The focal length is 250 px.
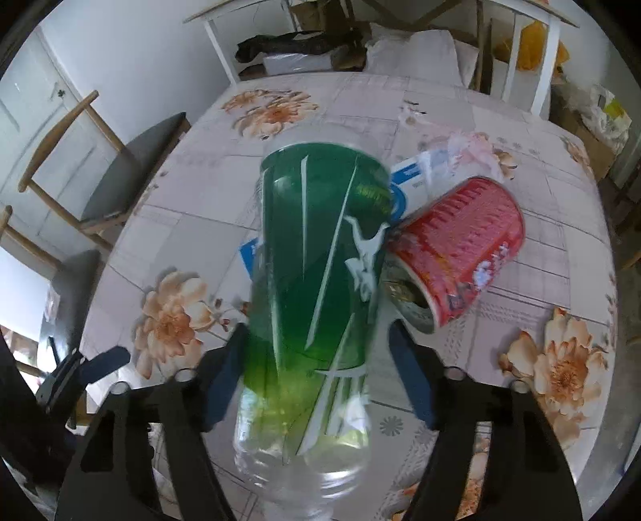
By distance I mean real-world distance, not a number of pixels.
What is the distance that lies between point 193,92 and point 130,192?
41.71 inches

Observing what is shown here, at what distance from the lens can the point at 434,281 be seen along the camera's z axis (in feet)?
0.337

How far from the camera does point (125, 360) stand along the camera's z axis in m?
0.141

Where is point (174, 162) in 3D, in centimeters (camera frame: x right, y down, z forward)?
(-22.3, -15.8, 31.2)

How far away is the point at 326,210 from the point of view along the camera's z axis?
0.294ft

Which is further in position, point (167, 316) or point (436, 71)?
point (436, 71)

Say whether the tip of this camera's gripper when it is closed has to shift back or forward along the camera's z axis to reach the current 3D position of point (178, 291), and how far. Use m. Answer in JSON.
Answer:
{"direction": "forward", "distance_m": 0.073}

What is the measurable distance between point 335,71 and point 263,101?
0.636 metres

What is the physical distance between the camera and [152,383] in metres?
0.165

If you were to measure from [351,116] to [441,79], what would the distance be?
970mm

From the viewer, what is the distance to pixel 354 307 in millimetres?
89

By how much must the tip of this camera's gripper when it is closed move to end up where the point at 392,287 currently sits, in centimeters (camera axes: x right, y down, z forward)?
(4.2, -2.3, 0.8)

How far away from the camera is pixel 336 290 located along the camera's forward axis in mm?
87

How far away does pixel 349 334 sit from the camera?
3.42 inches

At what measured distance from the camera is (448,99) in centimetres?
26.3

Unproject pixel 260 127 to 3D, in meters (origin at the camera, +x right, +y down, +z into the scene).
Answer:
(-0.081, -0.193, 0.301)

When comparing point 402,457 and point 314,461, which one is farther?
point 402,457

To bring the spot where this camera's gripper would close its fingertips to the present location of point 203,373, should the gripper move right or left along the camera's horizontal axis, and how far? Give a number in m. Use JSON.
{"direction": "left", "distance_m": 0.042}

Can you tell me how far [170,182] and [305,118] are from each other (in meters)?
0.206

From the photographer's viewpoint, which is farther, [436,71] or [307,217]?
[436,71]

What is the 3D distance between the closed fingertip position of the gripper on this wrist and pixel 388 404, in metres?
0.068

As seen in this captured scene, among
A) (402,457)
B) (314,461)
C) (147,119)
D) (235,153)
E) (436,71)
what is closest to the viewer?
(314,461)

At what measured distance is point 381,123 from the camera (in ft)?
0.838

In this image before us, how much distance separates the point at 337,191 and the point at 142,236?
27.5 centimetres

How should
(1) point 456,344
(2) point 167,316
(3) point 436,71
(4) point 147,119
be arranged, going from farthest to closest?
(4) point 147,119 > (3) point 436,71 > (2) point 167,316 > (1) point 456,344

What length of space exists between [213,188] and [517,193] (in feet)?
1.081

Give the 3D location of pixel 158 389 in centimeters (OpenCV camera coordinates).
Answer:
(-5.7, 4.4, 6.6)
